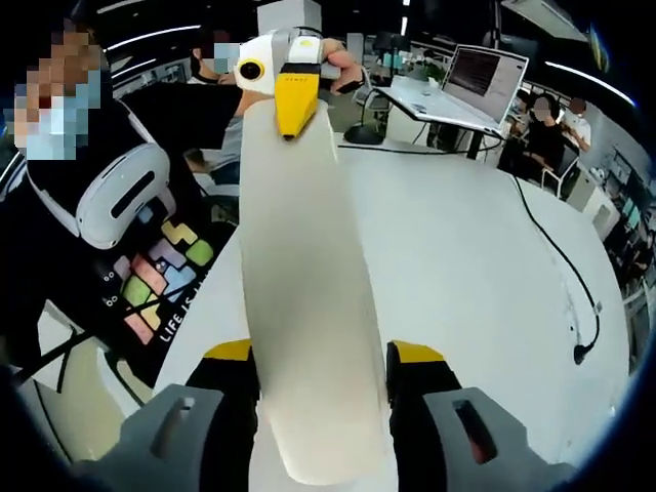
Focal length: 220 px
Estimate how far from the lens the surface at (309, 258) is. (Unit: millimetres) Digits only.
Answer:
91
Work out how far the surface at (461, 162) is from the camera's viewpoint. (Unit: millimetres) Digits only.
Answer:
450
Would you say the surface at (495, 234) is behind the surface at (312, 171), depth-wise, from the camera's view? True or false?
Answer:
true
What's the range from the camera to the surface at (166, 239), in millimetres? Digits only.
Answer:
270
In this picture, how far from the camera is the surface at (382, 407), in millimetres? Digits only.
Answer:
75
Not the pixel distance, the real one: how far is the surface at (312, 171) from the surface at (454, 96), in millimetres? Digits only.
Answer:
711
